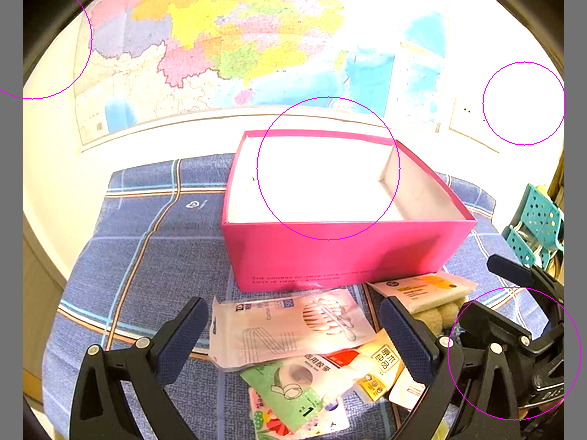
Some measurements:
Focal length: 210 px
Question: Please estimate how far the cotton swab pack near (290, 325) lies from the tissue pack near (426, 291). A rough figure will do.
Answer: about 16 centimetres

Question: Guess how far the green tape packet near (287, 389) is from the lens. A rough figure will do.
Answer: about 13 centimetres

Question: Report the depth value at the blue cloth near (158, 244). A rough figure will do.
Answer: about 27 centimetres

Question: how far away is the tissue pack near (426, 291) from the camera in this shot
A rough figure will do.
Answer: about 20 centimetres

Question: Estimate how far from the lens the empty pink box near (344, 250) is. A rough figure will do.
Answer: about 19 centimetres

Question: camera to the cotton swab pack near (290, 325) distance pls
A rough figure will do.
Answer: about 18 centimetres

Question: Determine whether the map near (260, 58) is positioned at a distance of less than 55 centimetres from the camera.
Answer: yep

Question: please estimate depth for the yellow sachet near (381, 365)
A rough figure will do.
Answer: about 15 centimetres

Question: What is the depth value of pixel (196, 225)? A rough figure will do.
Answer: about 30 centimetres

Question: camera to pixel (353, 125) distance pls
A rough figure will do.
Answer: about 36 centimetres

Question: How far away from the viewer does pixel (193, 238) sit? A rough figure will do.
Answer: about 28 centimetres

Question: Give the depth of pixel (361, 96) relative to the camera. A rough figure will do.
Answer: about 32 centimetres

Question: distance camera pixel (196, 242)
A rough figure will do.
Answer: about 28 centimetres

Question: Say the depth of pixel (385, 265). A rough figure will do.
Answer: about 22 centimetres

